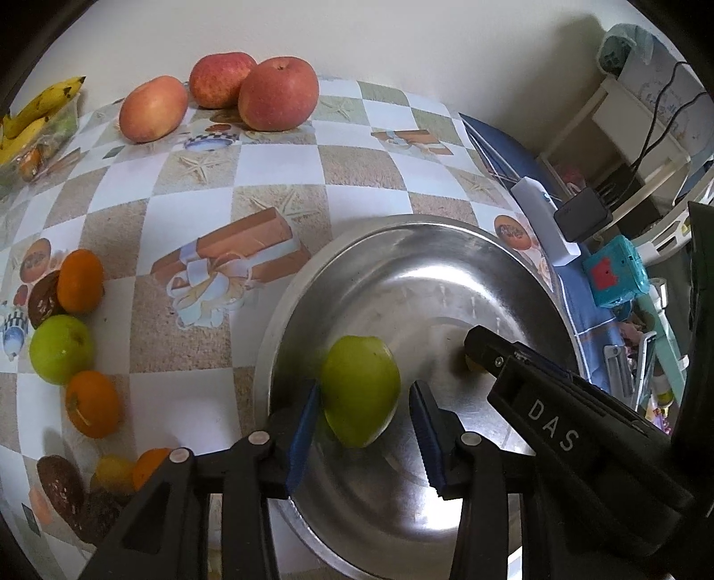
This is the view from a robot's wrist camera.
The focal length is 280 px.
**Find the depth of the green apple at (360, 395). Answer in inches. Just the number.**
4.4

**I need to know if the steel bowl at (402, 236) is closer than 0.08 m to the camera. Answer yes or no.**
no

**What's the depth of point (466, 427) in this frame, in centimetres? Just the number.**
15.7

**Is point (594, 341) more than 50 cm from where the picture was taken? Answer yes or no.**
no

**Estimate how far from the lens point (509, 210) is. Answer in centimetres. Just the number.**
24.2

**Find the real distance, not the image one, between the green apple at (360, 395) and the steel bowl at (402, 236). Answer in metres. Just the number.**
0.098

